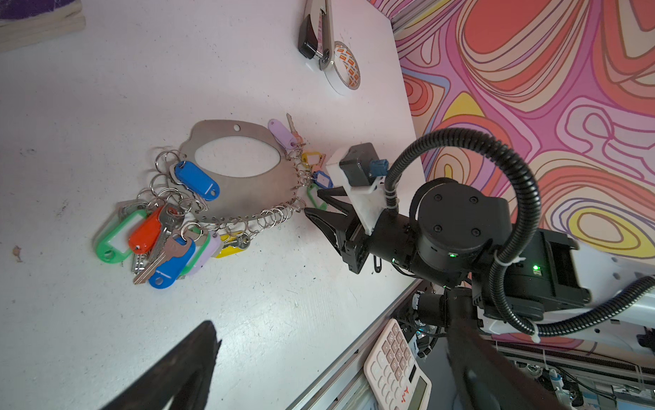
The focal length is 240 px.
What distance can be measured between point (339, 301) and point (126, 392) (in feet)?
1.138

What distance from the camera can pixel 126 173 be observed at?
220 millimetres

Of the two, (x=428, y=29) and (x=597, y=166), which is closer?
(x=597, y=166)

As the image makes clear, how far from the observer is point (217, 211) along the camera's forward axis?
0.271m

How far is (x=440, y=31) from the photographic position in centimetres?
71.4

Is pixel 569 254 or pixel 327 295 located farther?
pixel 327 295

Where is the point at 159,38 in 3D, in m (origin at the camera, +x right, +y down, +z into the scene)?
(-0.180, -0.167, 0.256)

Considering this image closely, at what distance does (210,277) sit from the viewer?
10.13 inches

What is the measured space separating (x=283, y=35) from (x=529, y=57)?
623 millimetres

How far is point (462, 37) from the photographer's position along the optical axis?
67.6cm

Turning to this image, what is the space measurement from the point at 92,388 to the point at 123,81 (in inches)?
9.58

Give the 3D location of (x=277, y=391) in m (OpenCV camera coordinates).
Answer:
(-0.060, 0.209, 0.291)

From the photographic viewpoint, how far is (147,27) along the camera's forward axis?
24.9 cm

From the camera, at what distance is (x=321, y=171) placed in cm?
39.5

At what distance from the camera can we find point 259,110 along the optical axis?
334 mm

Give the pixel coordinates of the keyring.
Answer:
(255, 194)

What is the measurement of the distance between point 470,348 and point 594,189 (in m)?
0.739

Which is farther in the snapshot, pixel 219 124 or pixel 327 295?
pixel 327 295
